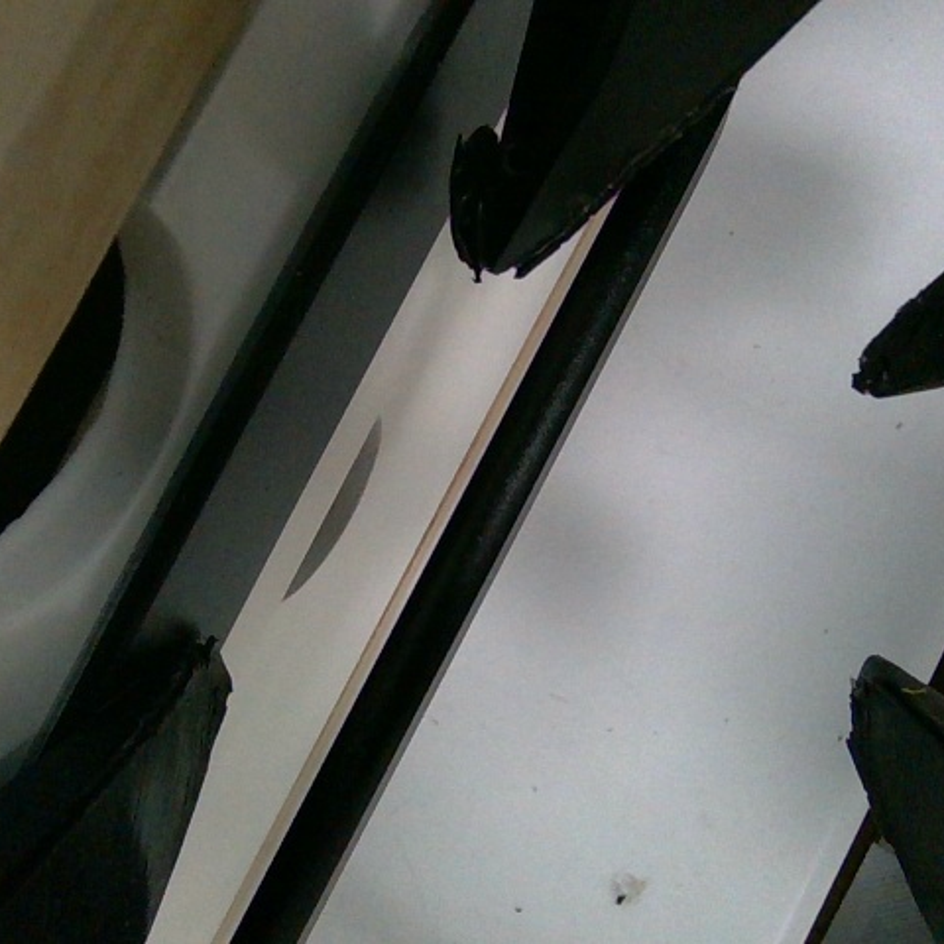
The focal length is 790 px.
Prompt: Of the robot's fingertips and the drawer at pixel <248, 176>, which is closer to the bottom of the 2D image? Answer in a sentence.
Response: The robot's fingertips are closer to the bottom edge than the drawer at pixel <248, 176>.

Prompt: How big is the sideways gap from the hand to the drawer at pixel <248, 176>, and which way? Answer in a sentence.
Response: The lateral move that lines the hand up with the drawer at pixel <248, 176> is 1.1 in to the left.

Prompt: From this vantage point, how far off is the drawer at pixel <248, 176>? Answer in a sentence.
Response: The camera sees the drawer at pixel <248, 176> at a depth of 2.9 in.

